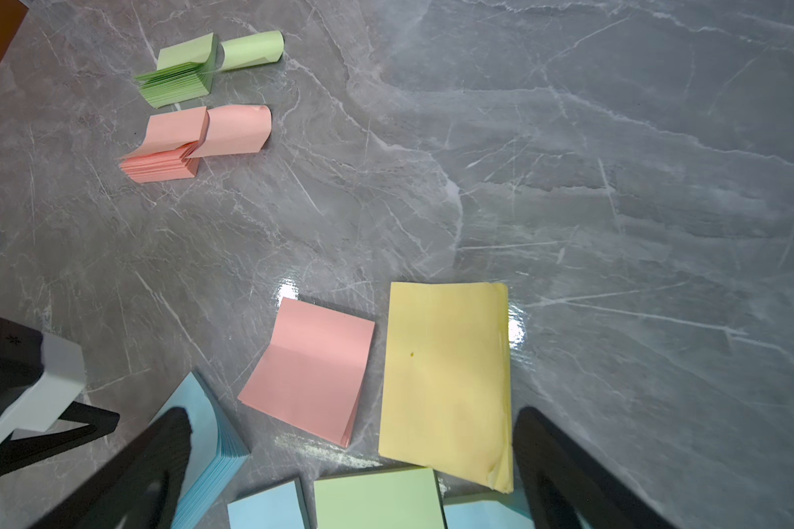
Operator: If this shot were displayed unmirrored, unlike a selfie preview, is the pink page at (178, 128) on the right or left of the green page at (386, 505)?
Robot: left
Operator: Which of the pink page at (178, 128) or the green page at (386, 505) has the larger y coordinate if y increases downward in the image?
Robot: the green page
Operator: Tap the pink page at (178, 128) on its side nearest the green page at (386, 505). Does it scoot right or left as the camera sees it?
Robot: left
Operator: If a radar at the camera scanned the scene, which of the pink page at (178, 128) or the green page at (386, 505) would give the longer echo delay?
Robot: the pink page
